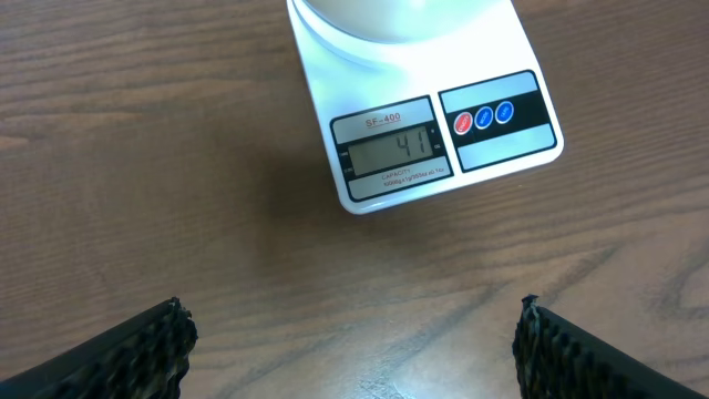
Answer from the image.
[request] Pick the nearer of the surface at (153, 329) and the surface at (175, 42). Tell me briefly.
[reply] The surface at (153, 329) is the nearer one.
[request] What's the distance to the surface at (646, 249) from the camera position? Round it. Tell me briefly.
[reply] Its depth is about 23 cm.
[request] Camera-to-surface at (321, 233) range? Round it. Tell me briefly.
[reply] 23 cm or so.
[request] How far does the surface at (204, 181) lie from the point of view of this shot? Round it. Tell me briefly.
[reply] Approximately 24 cm.
